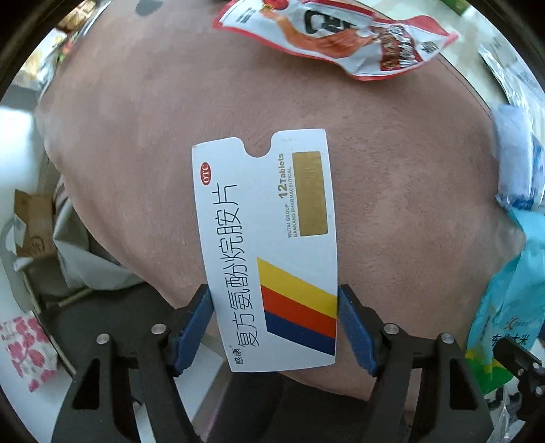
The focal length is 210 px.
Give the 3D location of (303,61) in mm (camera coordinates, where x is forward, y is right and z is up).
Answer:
(146, 27, 155)

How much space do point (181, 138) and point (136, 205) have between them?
0.304ft

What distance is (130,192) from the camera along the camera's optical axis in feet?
0.650

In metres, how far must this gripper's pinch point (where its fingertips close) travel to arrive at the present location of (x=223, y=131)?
0.141

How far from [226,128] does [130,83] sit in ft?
0.588

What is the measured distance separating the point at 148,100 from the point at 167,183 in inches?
4.43

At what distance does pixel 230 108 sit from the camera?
0.168 meters

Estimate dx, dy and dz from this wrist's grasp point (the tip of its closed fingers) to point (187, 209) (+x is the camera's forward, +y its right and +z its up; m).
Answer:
(0.060, -0.084, 0.055)

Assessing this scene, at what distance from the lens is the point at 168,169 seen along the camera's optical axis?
0.617ft

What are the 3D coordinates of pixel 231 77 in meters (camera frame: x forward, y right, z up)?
(0.161, -0.042, 0.148)

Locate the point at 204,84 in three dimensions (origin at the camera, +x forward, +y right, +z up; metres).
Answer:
(0.167, -0.071, 0.148)

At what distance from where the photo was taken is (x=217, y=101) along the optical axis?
16.9 cm

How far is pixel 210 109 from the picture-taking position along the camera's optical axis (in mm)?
172

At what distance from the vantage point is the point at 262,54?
151 millimetres

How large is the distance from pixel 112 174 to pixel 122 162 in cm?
2.3

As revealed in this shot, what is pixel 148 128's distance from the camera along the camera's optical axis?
0.602ft

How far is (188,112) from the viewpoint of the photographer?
176 millimetres

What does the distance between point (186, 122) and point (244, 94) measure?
6.5 cm

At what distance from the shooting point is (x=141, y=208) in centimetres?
19.9

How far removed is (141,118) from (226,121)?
116 millimetres
